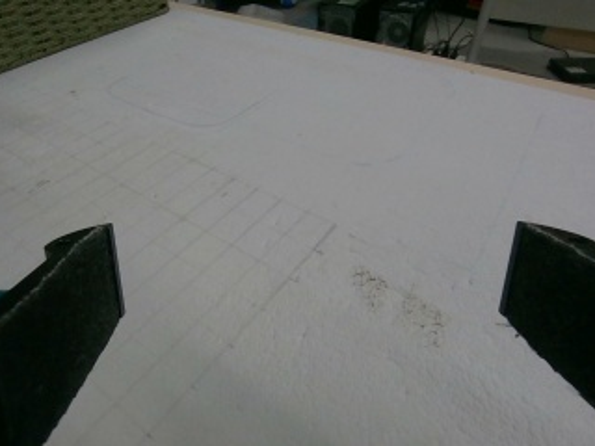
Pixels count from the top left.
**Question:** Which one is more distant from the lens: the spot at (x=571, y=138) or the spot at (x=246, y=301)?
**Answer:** The spot at (x=571, y=138).

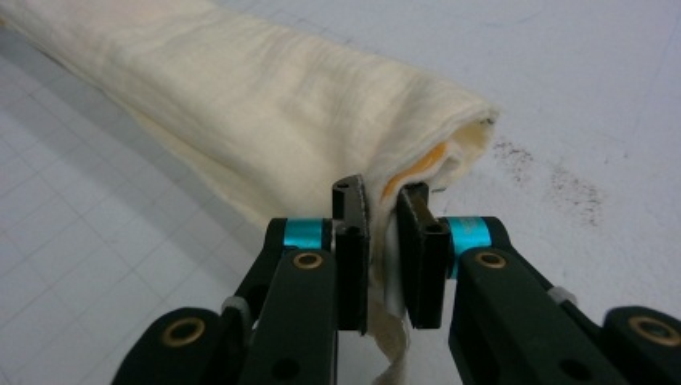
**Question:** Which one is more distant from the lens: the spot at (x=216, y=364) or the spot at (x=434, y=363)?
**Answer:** The spot at (x=434, y=363).

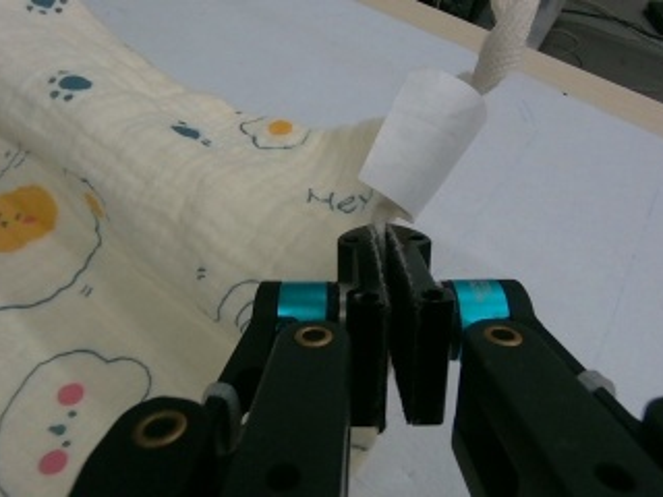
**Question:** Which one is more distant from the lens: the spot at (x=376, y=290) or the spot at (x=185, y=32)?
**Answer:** The spot at (x=185, y=32).

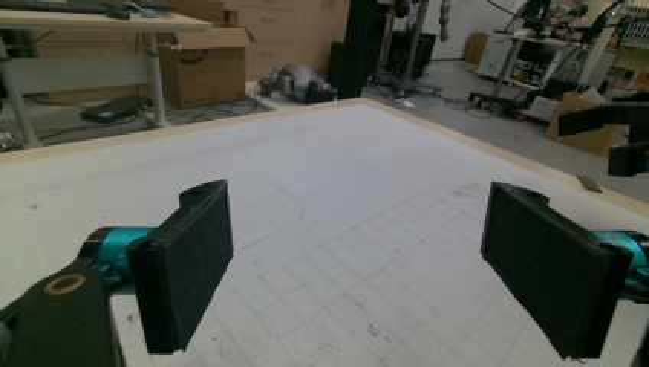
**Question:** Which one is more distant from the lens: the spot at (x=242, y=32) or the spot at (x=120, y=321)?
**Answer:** The spot at (x=242, y=32).

